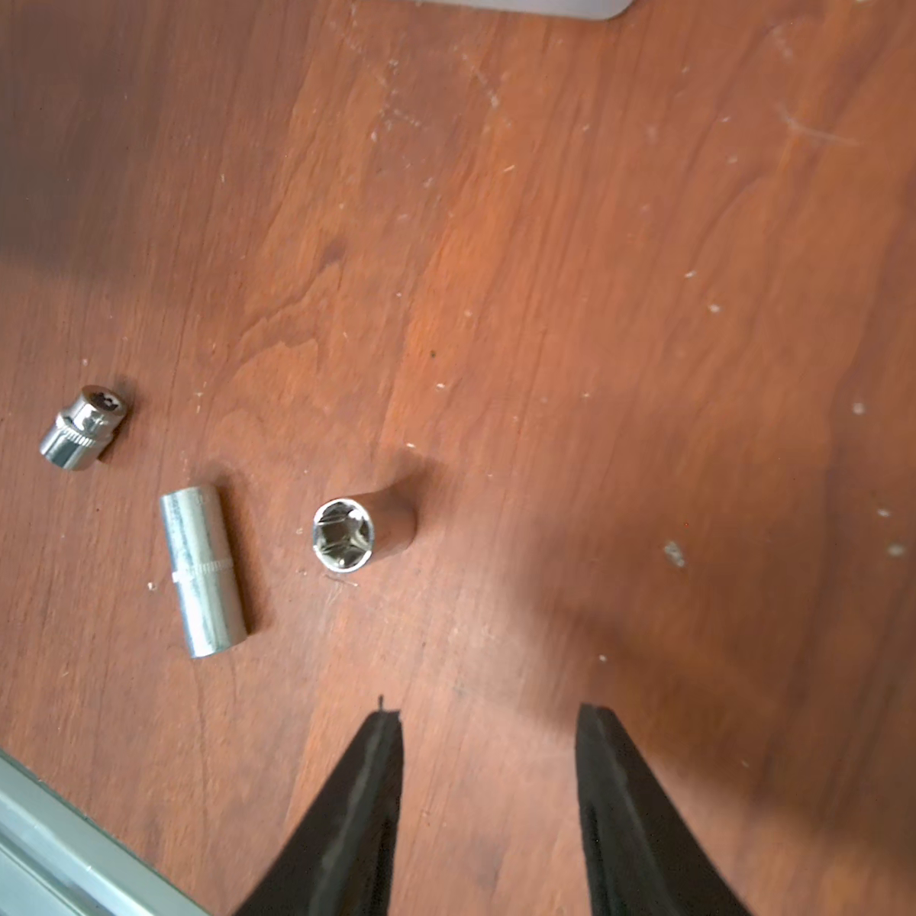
> Estimate the gripper-frame move that brings the fingertips to the short socket at column 82, row 430. Use meters.
left 0.140 / up 0.016 / forward 0.095
